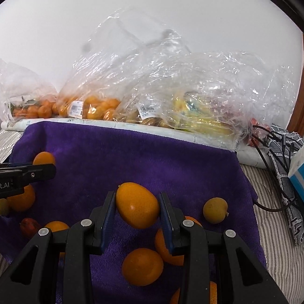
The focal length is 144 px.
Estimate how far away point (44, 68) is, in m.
0.291
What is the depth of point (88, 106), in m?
0.265
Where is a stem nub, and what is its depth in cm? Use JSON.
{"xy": [227, 214], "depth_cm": 11.6}
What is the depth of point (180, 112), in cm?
21.4
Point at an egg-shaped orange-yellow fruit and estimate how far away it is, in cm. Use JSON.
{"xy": [137, 205], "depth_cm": 9.9}
